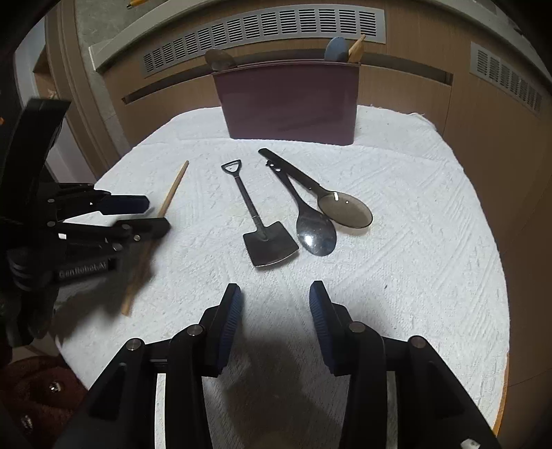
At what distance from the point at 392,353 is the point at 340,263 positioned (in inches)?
3.01

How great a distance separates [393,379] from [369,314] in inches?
1.68

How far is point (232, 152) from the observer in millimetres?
255

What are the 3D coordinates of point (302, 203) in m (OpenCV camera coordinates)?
(0.023, -0.025, 0.174)

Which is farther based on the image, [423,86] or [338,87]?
[423,86]

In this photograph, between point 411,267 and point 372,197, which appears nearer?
point 411,267

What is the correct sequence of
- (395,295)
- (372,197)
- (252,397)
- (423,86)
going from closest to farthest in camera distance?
(252,397) → (395,295) → (372,197) → (423,86)

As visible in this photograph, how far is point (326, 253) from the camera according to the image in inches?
5.54

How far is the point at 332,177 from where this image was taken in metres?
0.195

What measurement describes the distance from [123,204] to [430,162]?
34.1cm

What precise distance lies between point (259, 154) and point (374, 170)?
132 millimetres

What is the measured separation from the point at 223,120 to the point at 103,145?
18.82 inches

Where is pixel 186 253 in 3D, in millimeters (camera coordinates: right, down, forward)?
(-68, 15, 155)

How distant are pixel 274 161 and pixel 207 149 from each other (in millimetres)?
114

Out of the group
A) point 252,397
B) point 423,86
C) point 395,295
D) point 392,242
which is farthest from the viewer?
point 423,86

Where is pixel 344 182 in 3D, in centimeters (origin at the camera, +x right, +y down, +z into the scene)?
(6.6, -4.8, 18.8)

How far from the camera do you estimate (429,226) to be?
141 millimetres

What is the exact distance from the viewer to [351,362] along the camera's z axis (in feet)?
0.207

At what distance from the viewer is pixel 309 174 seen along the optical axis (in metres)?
0.202

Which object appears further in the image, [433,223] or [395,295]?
[433,223]

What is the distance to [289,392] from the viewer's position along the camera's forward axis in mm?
87

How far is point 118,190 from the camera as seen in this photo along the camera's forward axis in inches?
9.74

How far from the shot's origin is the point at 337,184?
186 mm
